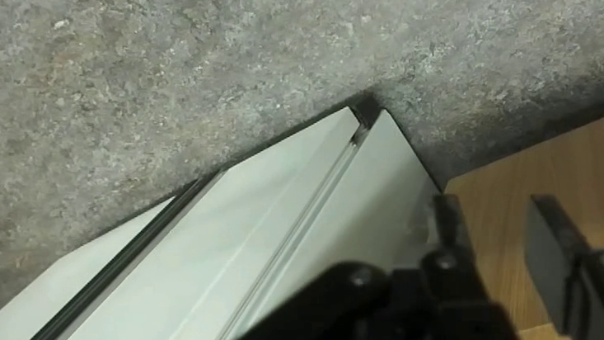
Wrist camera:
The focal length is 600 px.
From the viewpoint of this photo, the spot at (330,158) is 88 cm away.
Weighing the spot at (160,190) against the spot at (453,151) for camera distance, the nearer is the spot at (453,151).
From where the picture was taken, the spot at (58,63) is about 136 cm away.
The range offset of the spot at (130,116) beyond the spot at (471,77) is 34 cm.
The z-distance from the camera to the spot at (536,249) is 15 cm.
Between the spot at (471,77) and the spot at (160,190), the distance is 77 cm.
